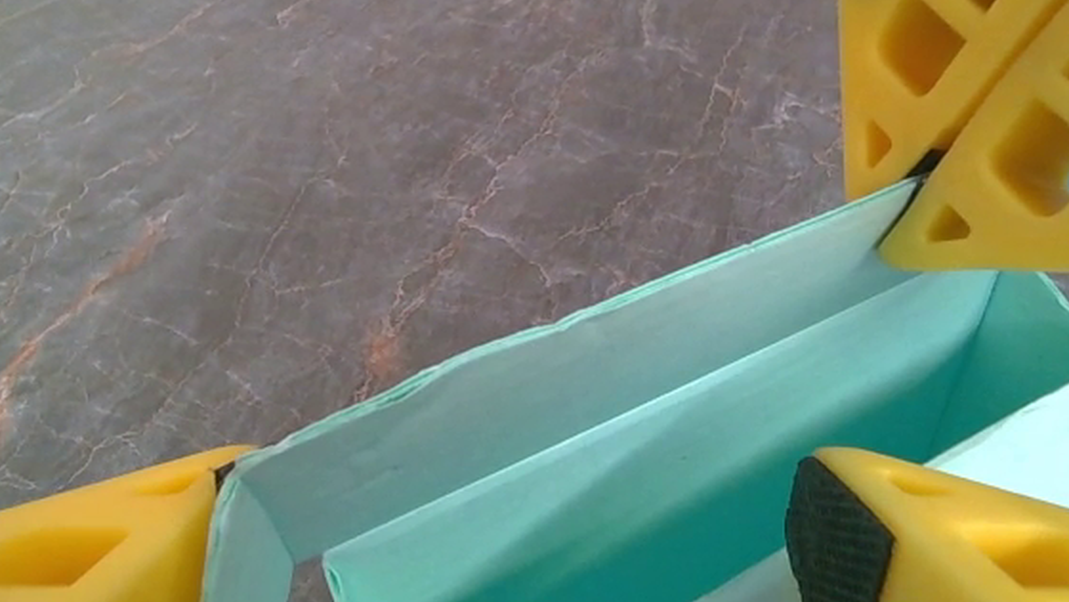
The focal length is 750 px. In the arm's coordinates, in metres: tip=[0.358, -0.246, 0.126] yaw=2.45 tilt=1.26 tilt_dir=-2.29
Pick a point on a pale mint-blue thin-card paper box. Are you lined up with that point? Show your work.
Pale mint-blue thin-card paper box: pixel (546, 494)
Going straight down, the gripper lands at: (532, 555)
Gap right in the image ≈ 0.002 m
Gap up in the image ≈ 0.005 m
Image right, in the arm's axes = (cos(yaw), sin(yaw)) = (cos(2.45), sin(2.45)) = (-0.770, 0.638)
Image up, in the arm's axes = (-sin(yaw), cos(yaw)) = (-0.638, -0.770)
Move = gap right × image right + gap up × image up = 0.002 × (-0.770, 0.638) + 0.005 × (-0.638, -0.770) = (-0.005, -0.003) m
Goal = tip + move = (0.358, -0.246) + (-0.005, -0.003) = (0.353, -0.249) m
Length of the move = √((-0.005)² + (-0.003)²) = 0.006 m
Lined up (within 0.02 m)? 0.006 < 0.02, so yes
